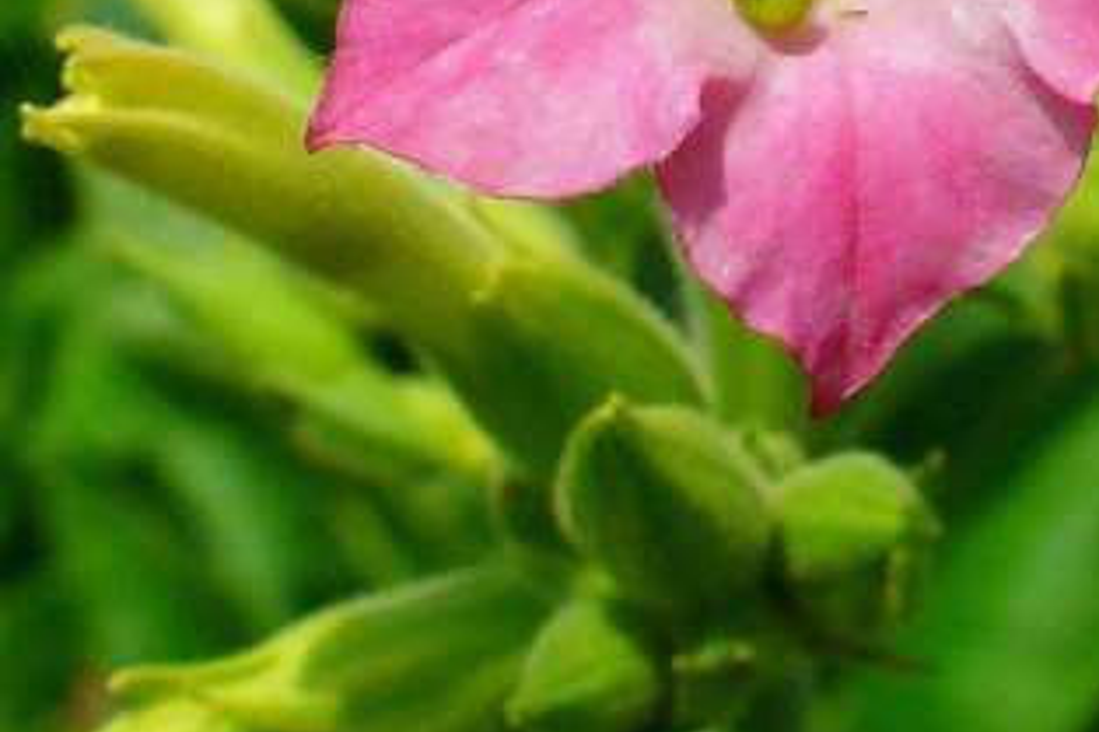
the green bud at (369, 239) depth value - 146 millimeters
